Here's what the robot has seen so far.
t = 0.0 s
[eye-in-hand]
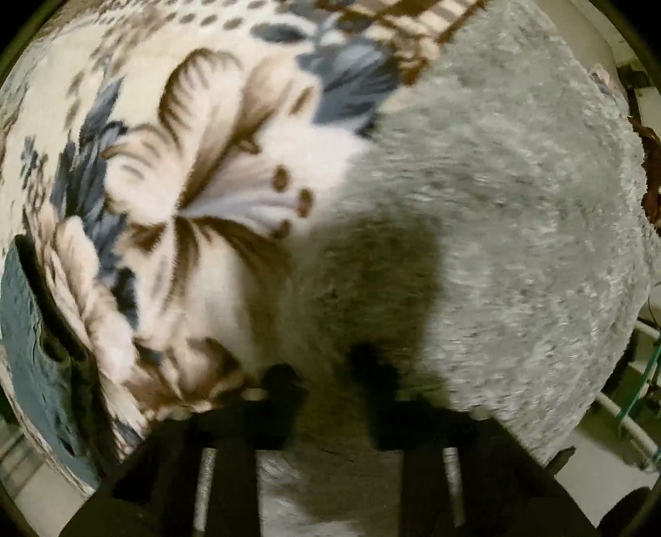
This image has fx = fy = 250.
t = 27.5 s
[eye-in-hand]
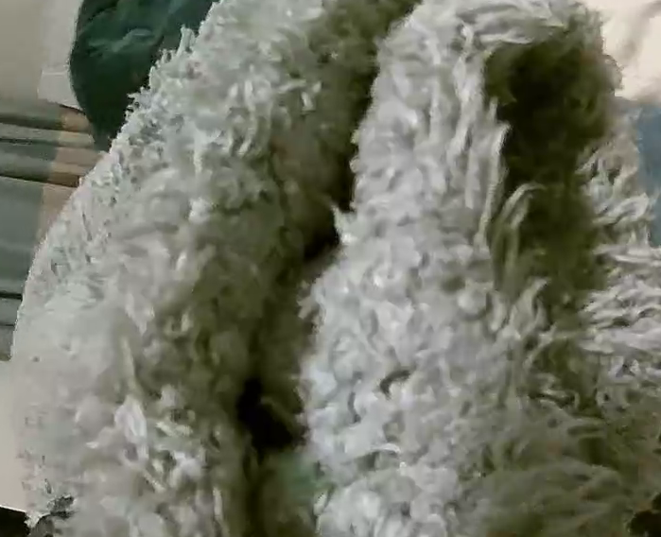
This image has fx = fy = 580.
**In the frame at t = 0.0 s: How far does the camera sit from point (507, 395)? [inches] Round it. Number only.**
2

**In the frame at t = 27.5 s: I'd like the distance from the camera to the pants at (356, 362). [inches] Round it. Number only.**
3

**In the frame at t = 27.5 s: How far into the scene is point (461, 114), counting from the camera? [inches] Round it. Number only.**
3

